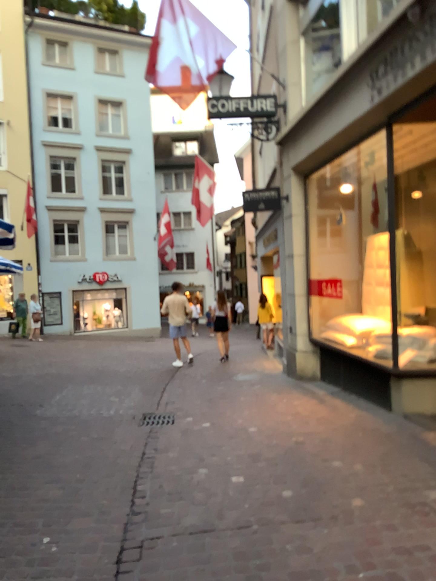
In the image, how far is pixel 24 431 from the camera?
4.50m

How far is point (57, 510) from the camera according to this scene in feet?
9.82

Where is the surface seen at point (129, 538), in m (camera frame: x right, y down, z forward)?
(-0.49, 1.41, 2.65)

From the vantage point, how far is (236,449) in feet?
12.8

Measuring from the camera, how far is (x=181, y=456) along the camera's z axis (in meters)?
3.85

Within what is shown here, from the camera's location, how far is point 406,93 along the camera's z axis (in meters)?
3.88

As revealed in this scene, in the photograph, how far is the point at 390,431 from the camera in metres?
4.06

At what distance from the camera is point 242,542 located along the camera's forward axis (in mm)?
2523

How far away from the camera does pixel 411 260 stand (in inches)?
182

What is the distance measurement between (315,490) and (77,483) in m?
1.66

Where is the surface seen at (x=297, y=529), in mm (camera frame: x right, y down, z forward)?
(443, 1348, 2629)

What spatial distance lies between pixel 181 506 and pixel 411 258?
3.12 m

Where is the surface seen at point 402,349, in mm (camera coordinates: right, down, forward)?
(1783, 631, 4605)

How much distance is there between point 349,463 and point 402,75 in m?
3.05

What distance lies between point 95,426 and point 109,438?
0.38 m

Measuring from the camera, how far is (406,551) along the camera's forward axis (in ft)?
7.68
